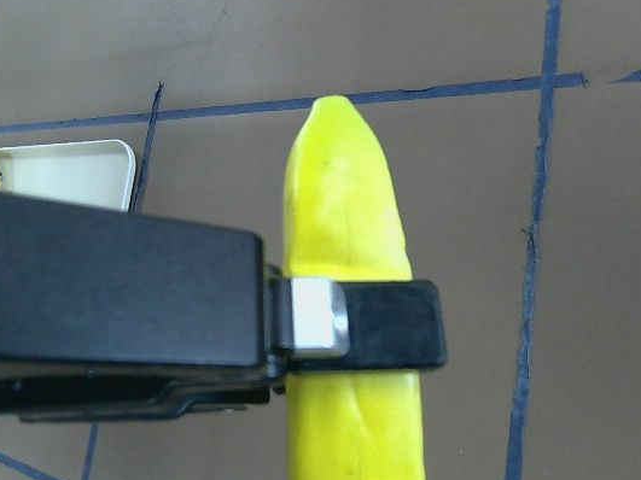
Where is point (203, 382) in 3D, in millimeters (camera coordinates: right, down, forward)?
(-23, 28, 109)

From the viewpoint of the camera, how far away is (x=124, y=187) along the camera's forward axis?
23.59 inches

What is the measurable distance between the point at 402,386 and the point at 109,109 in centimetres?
61.3

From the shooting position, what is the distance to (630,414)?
344mm

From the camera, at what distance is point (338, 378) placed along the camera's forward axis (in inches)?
4.64

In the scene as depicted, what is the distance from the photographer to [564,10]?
1.337 ft

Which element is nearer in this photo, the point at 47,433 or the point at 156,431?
the point at 156,431

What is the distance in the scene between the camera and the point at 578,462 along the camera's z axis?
1.155 feet

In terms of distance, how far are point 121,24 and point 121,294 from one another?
662 millimetres

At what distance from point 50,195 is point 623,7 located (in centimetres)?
61.4

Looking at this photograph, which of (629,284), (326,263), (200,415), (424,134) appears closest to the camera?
(326,263)

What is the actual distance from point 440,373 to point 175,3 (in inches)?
19.23

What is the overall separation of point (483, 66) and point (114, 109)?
419 millimetres

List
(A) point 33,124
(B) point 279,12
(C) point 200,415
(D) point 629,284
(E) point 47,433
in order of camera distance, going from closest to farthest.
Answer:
(D) point 629,284
(C) point 200,415
(B) point 279,12
(E) point 47,433
(A) point 33,124

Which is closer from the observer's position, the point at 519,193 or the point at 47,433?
the point at 519,193

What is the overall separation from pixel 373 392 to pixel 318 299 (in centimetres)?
2.3

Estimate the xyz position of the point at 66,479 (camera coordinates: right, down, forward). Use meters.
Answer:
(-0.258, 0.244, 0.564)

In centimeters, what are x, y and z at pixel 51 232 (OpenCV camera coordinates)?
(-4.4, -0.1, 8.9)

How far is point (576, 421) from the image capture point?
357mm

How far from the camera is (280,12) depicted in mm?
540

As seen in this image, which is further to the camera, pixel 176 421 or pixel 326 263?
pixel 176 421

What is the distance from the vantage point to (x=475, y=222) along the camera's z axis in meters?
0.411

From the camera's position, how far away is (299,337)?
11.2 cm
